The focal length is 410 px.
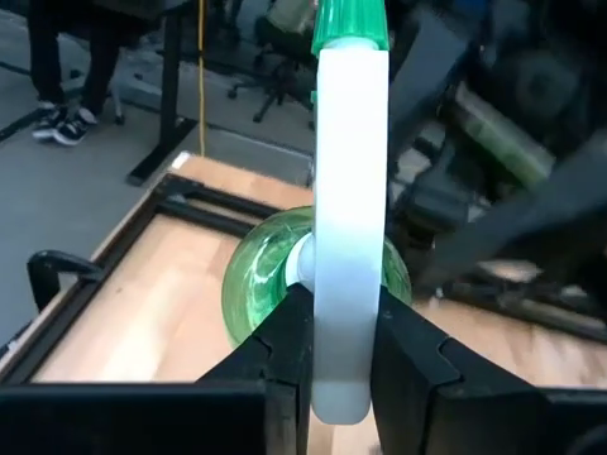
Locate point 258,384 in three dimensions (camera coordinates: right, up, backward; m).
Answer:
(-0.004, -0.014, -0.036)

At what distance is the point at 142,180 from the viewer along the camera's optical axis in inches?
77.57

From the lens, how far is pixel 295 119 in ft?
9.51

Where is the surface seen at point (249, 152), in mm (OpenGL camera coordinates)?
(-316, 439, -2396)

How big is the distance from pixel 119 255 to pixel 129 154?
1.79 meters

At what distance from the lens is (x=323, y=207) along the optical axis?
8.7 centimetres

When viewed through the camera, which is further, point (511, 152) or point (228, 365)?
point (511, 152)

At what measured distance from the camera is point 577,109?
0.16 metres

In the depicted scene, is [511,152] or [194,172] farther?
[194,172]

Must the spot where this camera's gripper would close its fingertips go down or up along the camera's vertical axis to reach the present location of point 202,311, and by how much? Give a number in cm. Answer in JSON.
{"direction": "down", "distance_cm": 7.9}

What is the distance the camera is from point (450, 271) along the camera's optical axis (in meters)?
0.13

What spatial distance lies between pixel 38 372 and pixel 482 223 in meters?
0.41

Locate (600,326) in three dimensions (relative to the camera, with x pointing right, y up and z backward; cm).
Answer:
(45.1, -15.1, -62.2)

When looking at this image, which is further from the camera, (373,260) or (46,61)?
(46,61)

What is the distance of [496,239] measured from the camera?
12.8cm

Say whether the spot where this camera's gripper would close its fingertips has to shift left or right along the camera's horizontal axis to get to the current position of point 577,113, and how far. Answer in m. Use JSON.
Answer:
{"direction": "right", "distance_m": 0.098}

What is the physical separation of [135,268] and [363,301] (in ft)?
1.53

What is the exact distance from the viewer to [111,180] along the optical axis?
1.91 m

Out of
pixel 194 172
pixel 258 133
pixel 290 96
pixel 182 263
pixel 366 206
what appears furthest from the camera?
pixel 290 96

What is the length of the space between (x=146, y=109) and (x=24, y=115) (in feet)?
2.11

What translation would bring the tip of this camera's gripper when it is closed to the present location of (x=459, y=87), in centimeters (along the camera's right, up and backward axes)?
(5.4, 7.6, -5.5)

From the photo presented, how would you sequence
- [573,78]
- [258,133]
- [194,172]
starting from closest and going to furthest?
[573,78] < [194,172] < [258,133]

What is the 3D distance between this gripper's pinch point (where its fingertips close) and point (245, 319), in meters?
0.03

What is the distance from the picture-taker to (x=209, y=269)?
0.53 m

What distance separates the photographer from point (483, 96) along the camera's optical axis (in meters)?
0.17

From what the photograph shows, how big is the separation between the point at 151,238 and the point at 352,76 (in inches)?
20.14

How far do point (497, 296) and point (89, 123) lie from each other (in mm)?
2112
